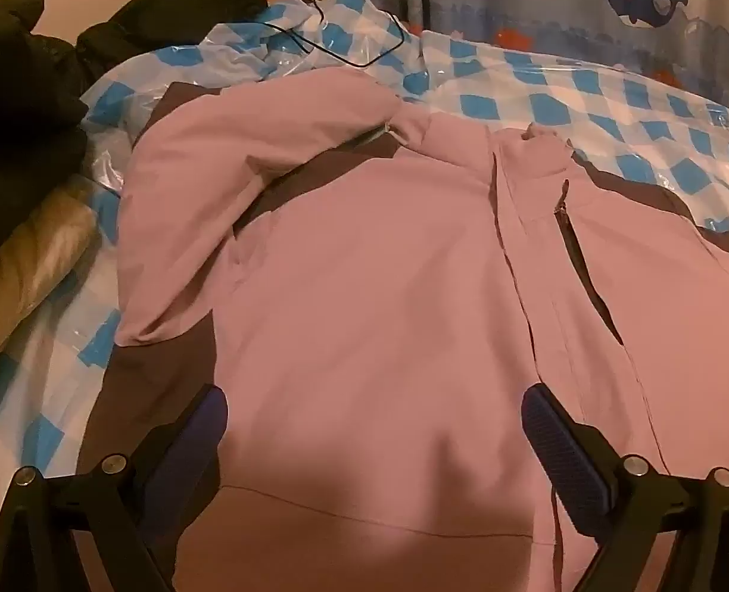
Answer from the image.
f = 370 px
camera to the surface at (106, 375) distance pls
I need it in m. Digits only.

0.178

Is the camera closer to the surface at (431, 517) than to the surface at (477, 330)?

yes

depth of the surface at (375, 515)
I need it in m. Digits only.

0.142

